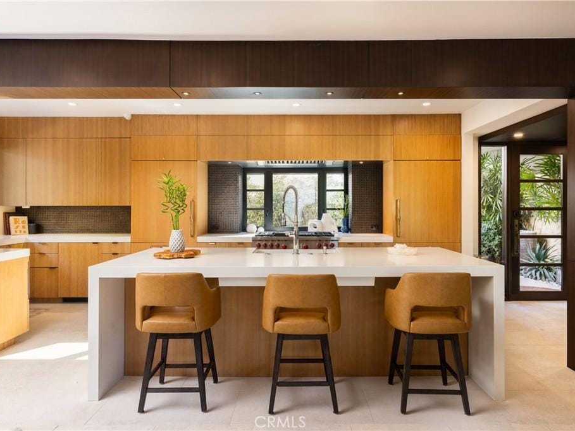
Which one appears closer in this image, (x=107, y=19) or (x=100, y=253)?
(x=107, y=19)

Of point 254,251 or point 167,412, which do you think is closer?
point 167,412

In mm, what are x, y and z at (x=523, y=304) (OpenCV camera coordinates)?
(3202, 1214, 4927)

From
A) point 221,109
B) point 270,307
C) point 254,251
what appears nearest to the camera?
point 270,307

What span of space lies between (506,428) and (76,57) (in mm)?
3772

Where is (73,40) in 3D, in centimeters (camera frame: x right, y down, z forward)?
(-158, -130, 276)

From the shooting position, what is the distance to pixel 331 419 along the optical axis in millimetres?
2194

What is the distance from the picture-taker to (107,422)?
2.20m

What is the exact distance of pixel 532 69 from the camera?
2676mm

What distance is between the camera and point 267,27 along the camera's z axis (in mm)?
2572

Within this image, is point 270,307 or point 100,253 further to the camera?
point 100,253

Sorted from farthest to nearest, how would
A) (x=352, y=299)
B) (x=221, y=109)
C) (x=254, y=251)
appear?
(x=221, y=109) > (x=254, y=251) > (x=352, y=299)

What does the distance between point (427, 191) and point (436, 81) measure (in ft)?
7.47

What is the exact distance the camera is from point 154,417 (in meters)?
2.25

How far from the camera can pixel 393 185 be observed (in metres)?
4.77

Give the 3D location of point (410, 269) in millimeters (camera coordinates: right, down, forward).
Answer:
(798, 351, 2376)

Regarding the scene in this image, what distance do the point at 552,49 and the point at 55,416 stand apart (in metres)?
4.18

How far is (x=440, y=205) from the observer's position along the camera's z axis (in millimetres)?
4746

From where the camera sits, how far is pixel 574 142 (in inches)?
112

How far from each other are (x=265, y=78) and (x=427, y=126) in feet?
9.28

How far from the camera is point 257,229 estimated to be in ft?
18.5

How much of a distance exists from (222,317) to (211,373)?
424 millimetres

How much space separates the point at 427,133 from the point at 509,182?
147cm
